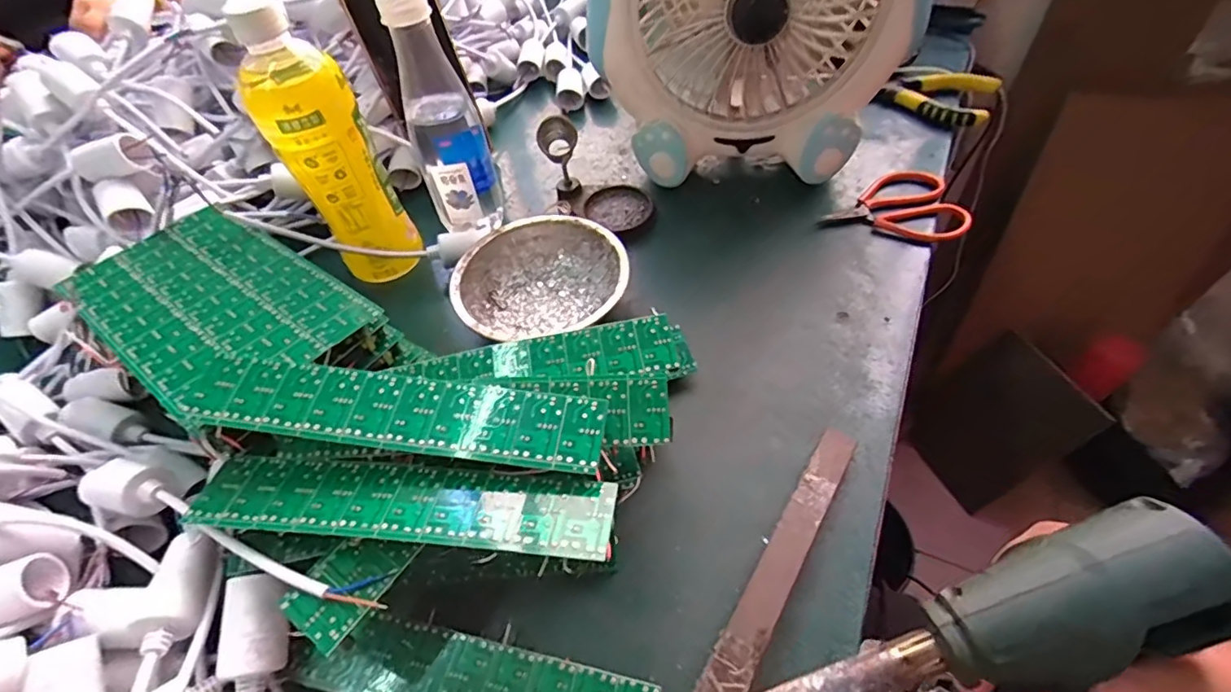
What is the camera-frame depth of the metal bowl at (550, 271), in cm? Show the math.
Opposite edges: (449, 293), (629, 263)
Actual span parallel to the image plane ≈ 13.9 cm
Span in the image = √((629 − 449)² + (293 − 263)²) = 182 px
Focal length ≈ 550 px
Depth = focal length × actual span / span in the image = 550 × 13.9 / 182 = 42.0 cm
